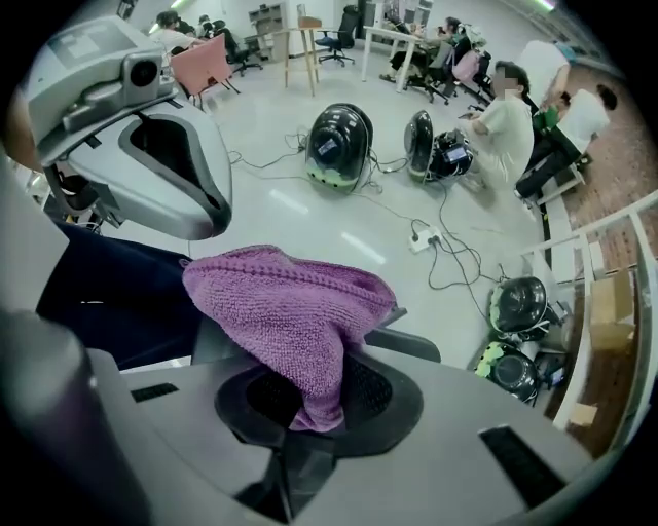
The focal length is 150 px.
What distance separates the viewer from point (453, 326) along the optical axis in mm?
696

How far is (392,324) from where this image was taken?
70.9cm

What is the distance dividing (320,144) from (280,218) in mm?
436

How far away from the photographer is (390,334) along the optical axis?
12.5cm

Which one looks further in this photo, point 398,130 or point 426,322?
point 398,130

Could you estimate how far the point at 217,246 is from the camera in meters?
0.80

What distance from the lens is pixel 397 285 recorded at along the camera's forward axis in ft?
2.46

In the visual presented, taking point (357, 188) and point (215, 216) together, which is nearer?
point (215, 216)

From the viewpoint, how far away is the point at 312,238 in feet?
2.65

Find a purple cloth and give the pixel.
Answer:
(290,309)

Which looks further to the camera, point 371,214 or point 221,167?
point 371,214

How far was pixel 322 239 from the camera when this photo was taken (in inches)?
31.70

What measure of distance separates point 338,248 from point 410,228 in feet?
1.45

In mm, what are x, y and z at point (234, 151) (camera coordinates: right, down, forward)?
(-709, -881, 964)

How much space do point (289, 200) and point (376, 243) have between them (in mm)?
553

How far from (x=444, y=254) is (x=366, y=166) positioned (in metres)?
0.67

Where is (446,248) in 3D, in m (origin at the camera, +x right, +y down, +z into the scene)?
(0.728, -0.091, 0.789)

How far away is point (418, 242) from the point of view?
76.8cm
